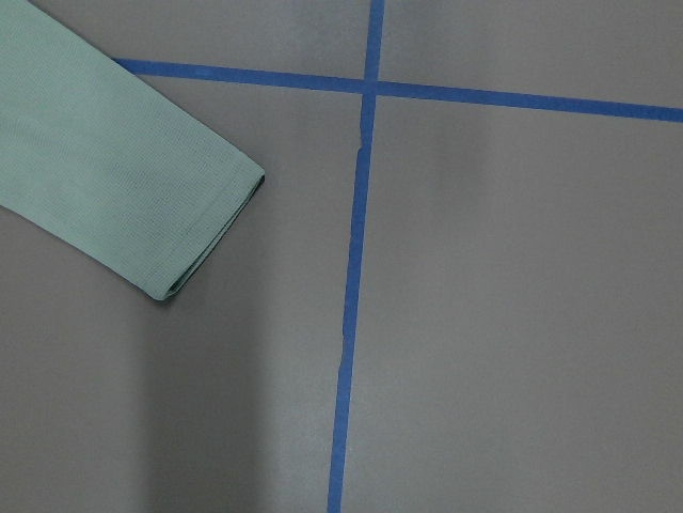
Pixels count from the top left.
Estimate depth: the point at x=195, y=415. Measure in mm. 367
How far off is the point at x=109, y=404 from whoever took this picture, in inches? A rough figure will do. 14
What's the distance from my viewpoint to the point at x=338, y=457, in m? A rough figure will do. 0.37
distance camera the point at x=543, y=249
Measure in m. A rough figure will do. 0.37
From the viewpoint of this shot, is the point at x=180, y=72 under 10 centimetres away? no
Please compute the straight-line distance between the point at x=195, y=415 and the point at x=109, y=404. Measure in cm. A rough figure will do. 6
